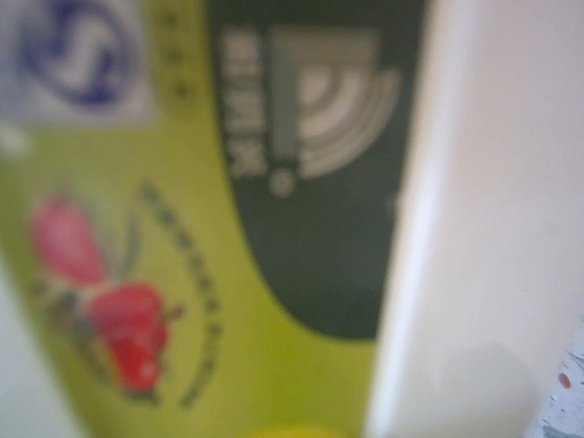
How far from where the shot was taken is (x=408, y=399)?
0.229 feet

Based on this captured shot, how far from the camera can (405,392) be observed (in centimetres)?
6.9

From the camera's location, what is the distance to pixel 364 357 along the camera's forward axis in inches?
1.86

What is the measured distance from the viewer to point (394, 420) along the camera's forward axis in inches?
2.58

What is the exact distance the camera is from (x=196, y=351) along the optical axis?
42mm

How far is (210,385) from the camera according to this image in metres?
0.045

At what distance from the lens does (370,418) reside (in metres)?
0.056

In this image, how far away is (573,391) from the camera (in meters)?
0.171
